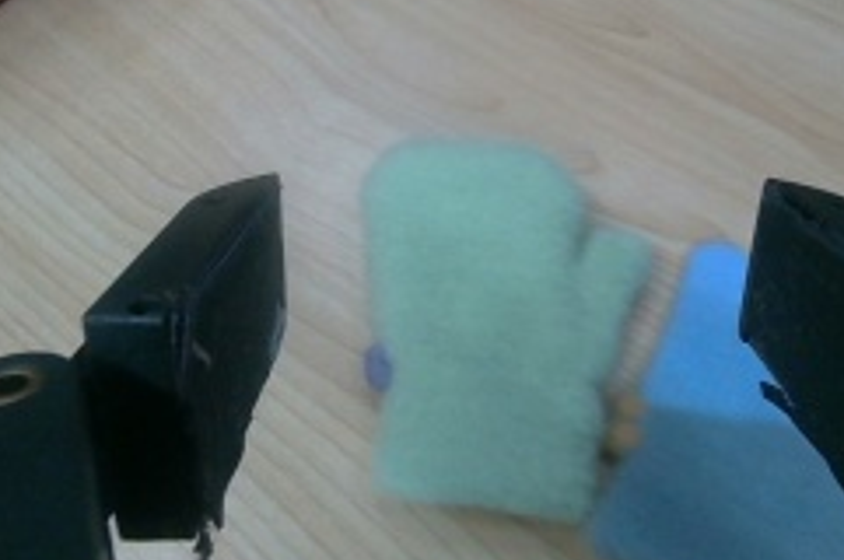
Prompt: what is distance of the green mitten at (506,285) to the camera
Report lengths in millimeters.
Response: Approximately 221 mm.

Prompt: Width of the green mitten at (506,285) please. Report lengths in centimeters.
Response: Maybe 7.0 cm.

